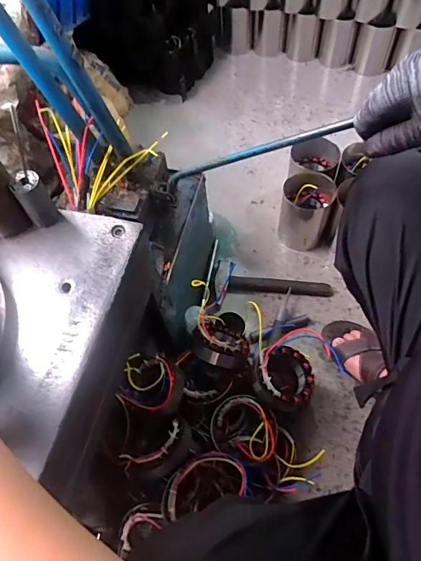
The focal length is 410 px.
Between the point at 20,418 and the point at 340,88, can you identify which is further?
the point at 340,88

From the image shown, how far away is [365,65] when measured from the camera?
1.410 metres

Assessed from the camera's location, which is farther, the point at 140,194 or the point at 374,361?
the point at 374,361

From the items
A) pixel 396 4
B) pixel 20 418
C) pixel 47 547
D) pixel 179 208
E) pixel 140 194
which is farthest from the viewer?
pixel 396 4

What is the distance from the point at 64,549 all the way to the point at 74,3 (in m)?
1.277

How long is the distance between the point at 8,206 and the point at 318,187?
2.337ft

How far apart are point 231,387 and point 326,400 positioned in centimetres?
22.5

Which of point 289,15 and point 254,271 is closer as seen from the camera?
point 254,271

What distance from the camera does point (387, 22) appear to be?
4.175 feet

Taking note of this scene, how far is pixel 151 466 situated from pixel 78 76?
58.7 cm

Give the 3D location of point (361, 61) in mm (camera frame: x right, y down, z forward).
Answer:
(513, -745, 1407)

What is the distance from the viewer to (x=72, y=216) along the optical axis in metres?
0.581

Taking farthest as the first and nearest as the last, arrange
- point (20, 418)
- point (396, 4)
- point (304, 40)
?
point (304, 40)
point (396, 4)
point (20, 418)

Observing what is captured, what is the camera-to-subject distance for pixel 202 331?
761 mm

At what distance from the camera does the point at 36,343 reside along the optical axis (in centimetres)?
48.6

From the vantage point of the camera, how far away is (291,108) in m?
1.352

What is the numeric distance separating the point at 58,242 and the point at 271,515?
0.416 metres

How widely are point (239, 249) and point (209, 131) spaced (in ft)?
1.517

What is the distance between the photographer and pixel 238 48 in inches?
59.52

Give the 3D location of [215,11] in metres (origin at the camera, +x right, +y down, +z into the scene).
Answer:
(0.017, -0.929, 1.434)

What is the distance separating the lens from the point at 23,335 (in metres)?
0.490

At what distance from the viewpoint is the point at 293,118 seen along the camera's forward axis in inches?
52.13

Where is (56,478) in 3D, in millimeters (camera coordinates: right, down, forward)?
(-242, 312, 648)
